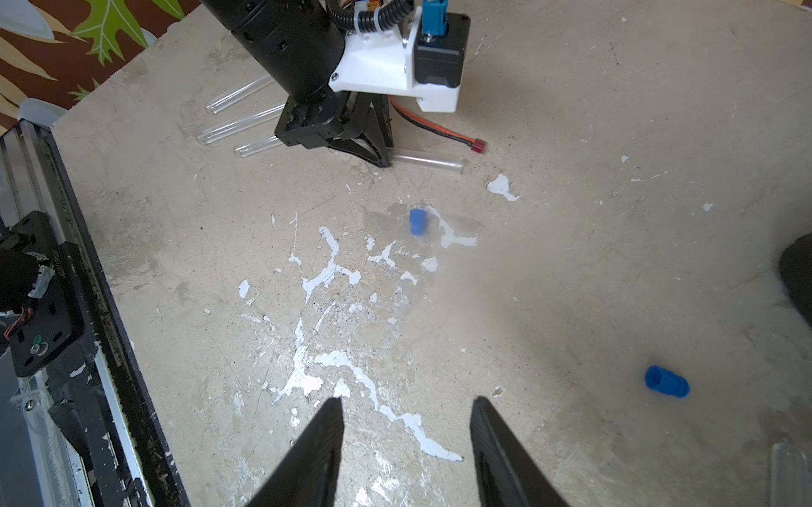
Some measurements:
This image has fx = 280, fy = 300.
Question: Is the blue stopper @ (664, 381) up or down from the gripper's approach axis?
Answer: down

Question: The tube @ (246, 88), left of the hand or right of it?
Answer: left

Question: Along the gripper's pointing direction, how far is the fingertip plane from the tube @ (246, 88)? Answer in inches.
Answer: 14.5

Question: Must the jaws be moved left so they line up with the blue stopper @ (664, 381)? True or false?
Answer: False.

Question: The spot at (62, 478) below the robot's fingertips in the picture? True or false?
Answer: True.

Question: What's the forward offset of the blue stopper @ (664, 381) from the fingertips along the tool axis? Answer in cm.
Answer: 7.5

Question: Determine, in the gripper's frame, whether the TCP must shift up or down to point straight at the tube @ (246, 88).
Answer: up

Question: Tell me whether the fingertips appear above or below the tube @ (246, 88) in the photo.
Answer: Below.

